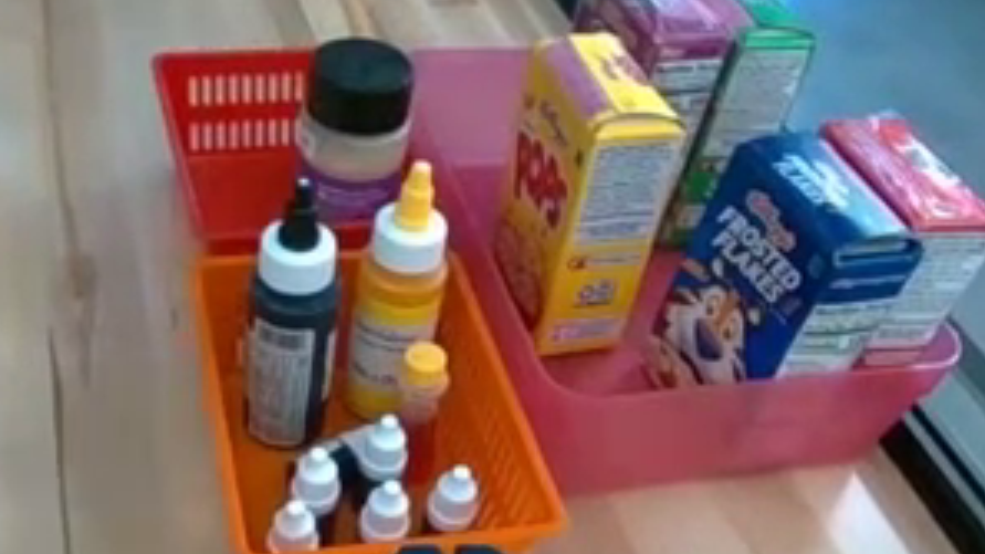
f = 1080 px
From the middle of the image, which direction, left or right, should a sideways sweep go so that it reaches the border having never met the blue carton near (797, 263)?

Left

Going by the picture, should the blue carton near (797, 263) be shifted left or right to make it more off-centre?

Right

